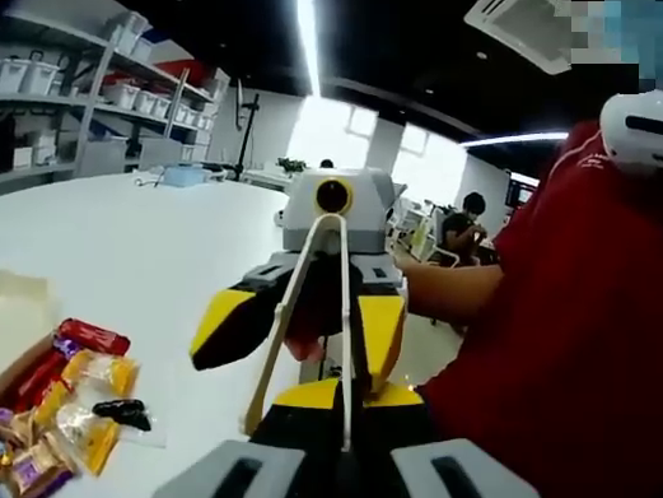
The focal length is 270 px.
Estimate the camera's range to the white bench near <122, 240>.
a) 433 millimetres b) 640 millimetres

a

Estimate the camera's range to the surface at <178, 292>.
a) 172 millimetres b) 343 millimetres c) 1363 millimetres d) 684 millimetres

b

Estimate the camera's range to the surface at <398, 168>.
a) 9662 millimetres b) 5207 millimetres

b

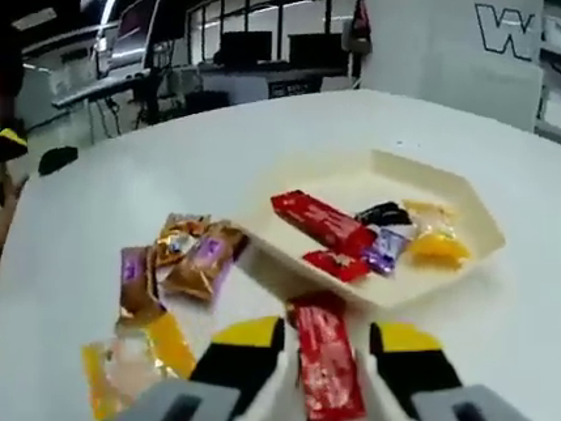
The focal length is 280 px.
Estimate the camera's range to the surface at <177, 277>.
a) 174 millimetres b) 325 millimetres

a

Estimate the camera's range to the cream hexagonal tray near <474, 259>.
a) 657 millimetres b) 164 millimetres c) 328 millimetres d) 1317 millimetres

b

Estimate the camera's range to the surface at <317, 196>.
a) 132 millimetres b) 271 millimetres

b

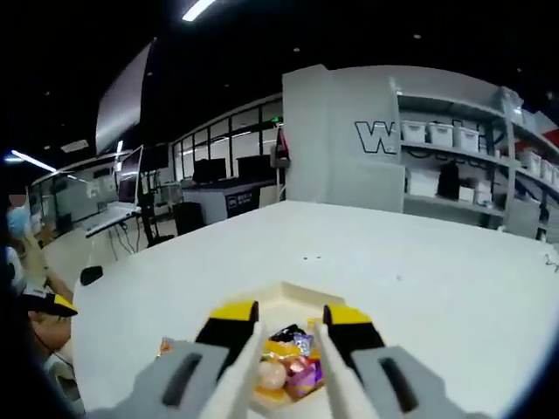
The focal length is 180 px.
Estimate the camera's range to the container near <280, 293>.
a) 158 millimetres b) 302 millimetres

b

Estimate the camera's range to the wrapped snacks near <293, 363>.
a) 152 millimetres b) 98 millimetres

a

Estimate the camera's range to the surface at <242, 275>.
a) 386 millimetres b) 733 millimetres c) 203 millimetres

a

